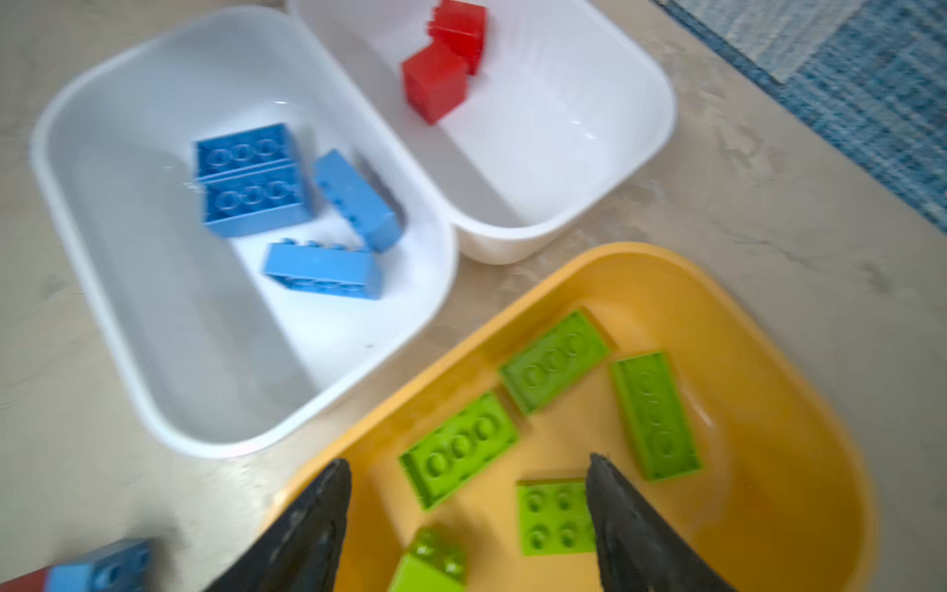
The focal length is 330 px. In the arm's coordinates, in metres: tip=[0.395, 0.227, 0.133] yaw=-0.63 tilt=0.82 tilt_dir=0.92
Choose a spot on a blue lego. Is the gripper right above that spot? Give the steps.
Blue lego: pixel (350, 194)
Where the gripper would land: (461, 450)
Error right in the image ~ -0.071 m
Error up in the image ~ 0.144 m
Image right, in the arm's axes = (cos(yaw), sin(yaw)) = (cos(-0.63), sin(-0.63)) = (0.808, -0.589)
Image up, in the arm's axes = (-sin(yaw), cos(yaw)) = (0.589, 0.808)
Move = error right * image right + error up * image up = -0.071 * (0.808, -0.589) + 0.144 * (0.589, 0.808) = (0.027, 0.158) m
New position = tip + move = (0.395, 0.227) + (0.027, 0.158) = (0.422, 0.385) m
Length of the move = sqrt(0.027**2 + 0.158**2) = 0.160 m
Lined up (within 0.02 m)? 0.160 >= 0.02, so no
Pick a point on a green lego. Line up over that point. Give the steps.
Green lego: pixel (656, 420)
Where the gripper would land: (461, 450)
Error right in the image ~ 0.115 m
Error up in the image ~ 0.014 m
Image right, in the arm's axes = (cos(yaw), sin(yaw)) = (cos(-0.63), sin(-0.63)) = (0.808, -0.589)
Image up, in the arm's axes = (-sin(yaw), cos(yaw)) = (0.589, 0.808)
Move = error right * image right + error up * image up = 0.115 * (0.808, -0.589) + 0.014 * (0.589, 0.808) = (0.101, -0.056) m
New position = tip + move = (0.395, 0.227) + (0.101, -0.056) = (0.496, 0.171) m
Length of the move = sqrt(0.101**2 + (-0.056)**2) = 0.115 m
Lined up already (within 0.02 m)? 0.115 >= 0.02, so no
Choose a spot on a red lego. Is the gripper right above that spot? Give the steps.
Red lego: pixel (458, 25)
Where the gripper would land: (461, 450)
Error right in the image ~ -0.002 m
Error up in the image ~ 0.282 m
Image right, in the arm's axes = (cos(yaw), sin(yaw)) = (cos(-0.63), sin(-0.63)) = (0.808, -0.589)
Image up, in the arm's axes = (-sin(yaw), cos(yaw)) = (0.589, 0.808)
Move = error right * image right + error up * image up = -0.002 * (0.808, -0.589) + 0.282 * (0.589, 0.808) = (0.164, 0.229) m
New position = tip + move = (0.395, 0.227) + (0.164, 0.229) = (0.559, 0.456) m
Length of the move = sqrt(0.164**2 + 0.229**2) = 0.282 m
Lined up (within 0.02 m)? 0.282 >= 0.02, so no
